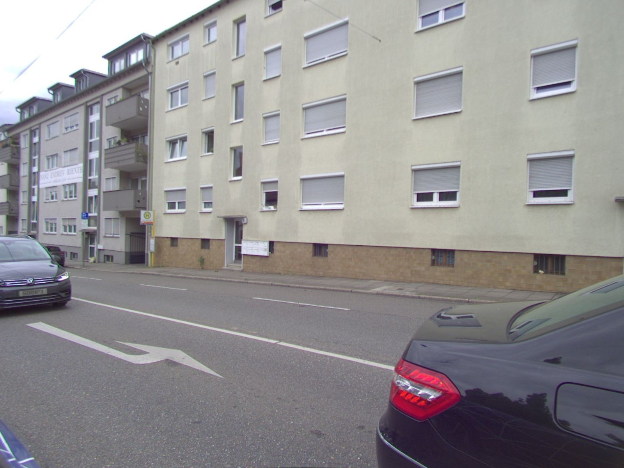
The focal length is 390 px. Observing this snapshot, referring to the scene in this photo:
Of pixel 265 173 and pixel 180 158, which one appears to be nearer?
pixel 265 173

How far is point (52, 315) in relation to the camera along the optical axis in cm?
759

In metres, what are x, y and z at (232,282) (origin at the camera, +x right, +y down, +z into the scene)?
(-3.14, 1.89, 15.35)

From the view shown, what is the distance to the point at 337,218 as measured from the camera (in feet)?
49.2

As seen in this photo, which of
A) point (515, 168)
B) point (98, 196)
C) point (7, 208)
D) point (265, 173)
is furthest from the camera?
point (7, 208)

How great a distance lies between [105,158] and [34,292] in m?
19.9

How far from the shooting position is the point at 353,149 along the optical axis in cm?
1464

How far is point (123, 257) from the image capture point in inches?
1010

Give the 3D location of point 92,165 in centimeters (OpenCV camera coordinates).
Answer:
(-1706, -521, 2986)

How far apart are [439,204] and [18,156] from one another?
143 ft

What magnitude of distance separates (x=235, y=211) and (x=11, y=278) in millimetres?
11343

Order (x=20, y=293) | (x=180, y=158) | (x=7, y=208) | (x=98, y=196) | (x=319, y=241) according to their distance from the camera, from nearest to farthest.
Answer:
(x=20, y=293), (x=319, y=241), (x=180, y=158), (x=98, y=196), (x=7, y=208)

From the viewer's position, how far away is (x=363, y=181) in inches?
565

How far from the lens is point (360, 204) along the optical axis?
47.2ft

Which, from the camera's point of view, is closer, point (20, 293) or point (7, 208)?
point (20, 293)

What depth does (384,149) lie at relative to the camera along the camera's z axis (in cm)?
1384

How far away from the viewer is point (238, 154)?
20.4 metres

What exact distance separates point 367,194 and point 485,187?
158 inches

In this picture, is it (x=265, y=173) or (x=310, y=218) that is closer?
(x=310, y=218)

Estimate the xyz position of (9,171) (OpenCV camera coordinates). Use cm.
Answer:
(-3284, -656, 4156)

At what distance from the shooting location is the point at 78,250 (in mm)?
30001

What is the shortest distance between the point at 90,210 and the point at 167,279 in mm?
17375

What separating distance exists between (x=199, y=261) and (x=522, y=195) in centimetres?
1506
